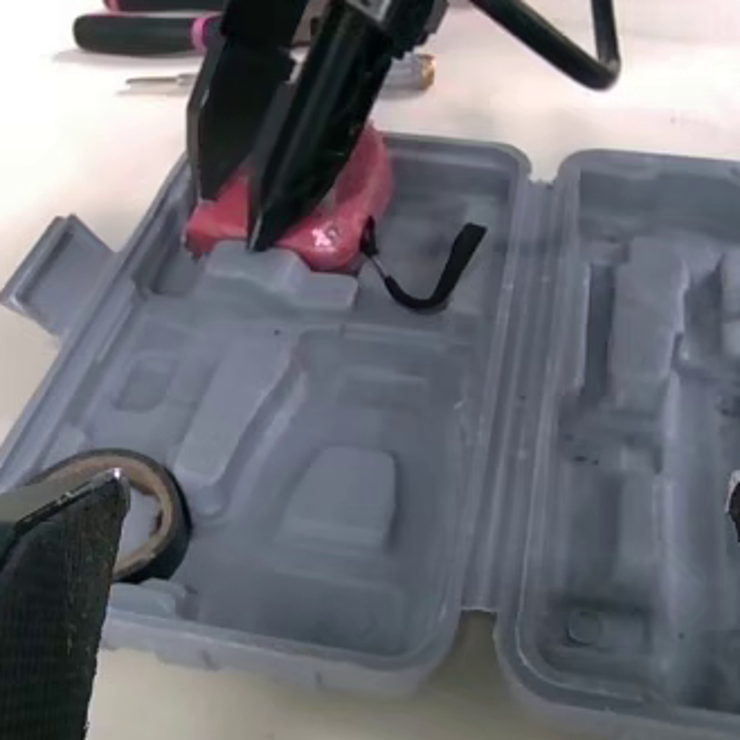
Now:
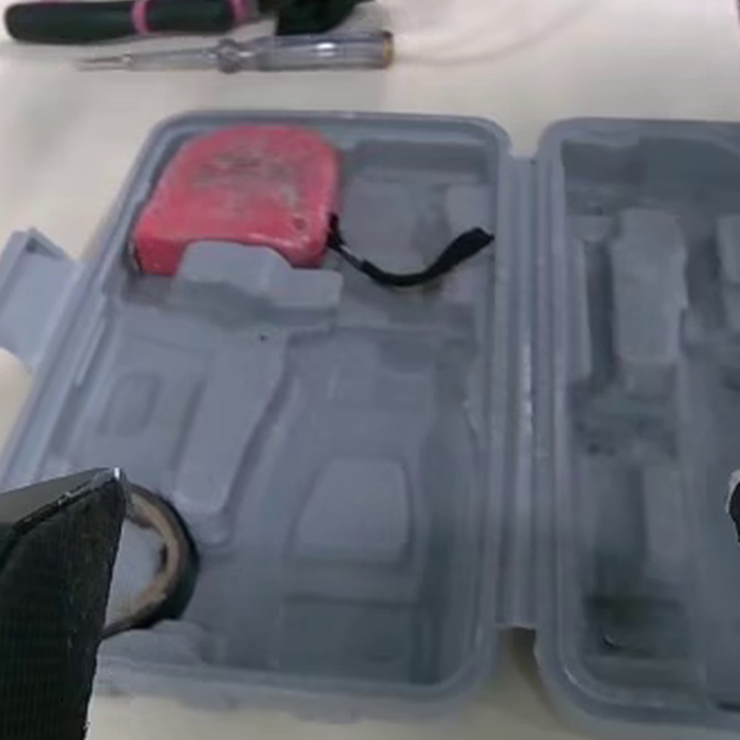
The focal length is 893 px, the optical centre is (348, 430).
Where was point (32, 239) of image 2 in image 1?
[71, 225]
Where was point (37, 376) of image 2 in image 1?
[61, 351]
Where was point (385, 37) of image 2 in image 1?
[427, 61]
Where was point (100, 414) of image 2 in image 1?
[116, 390]
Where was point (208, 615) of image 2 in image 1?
[194, 578]
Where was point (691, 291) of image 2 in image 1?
[690, 317]
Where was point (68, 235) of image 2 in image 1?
[105, 224]
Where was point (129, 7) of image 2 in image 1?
[189, 25]
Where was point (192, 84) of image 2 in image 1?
hidden
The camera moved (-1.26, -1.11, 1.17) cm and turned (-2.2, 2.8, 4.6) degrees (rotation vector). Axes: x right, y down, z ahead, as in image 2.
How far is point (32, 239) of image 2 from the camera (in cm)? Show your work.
In image 1: (71, 225)
Lens distortion: small
With the camera's turn undone = (71, 225) rotated by (2.2, -2.8, -4.6) degrees = (2, 210)
Disparity in x = 2 − 32 = -30 px
Pixels from centre = 2 − 348 = -346 px
Depth = (focal length × move right − pixels from centre × move ahead) / disparity = (893 × (-1.26) − (-346) × 1.17) / (-30) = (-1125.18 − (-404.82)) / (-30) = -720.36 / (-30) = 24.0 cm
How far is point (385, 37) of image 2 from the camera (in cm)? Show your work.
In image 1: (427, 61)
Lens distortion: small
With the camera's turn undone = (427, 61) rotated by (2.2, -2.8, -4.6) degrees = (353, 18)
Disparity in x = 353 − 385 = -32 px
Pixels from centre = 353 − 348 = 5 px
Depth = (focal length × move right − pixels from centre × move ahead) / disparity = (893 × (-1.26) − 5 × 1.17) / (-32) = (-1125.18 − 5.85) / (-32) = -1131.03 / (-32) = 35.3 cm
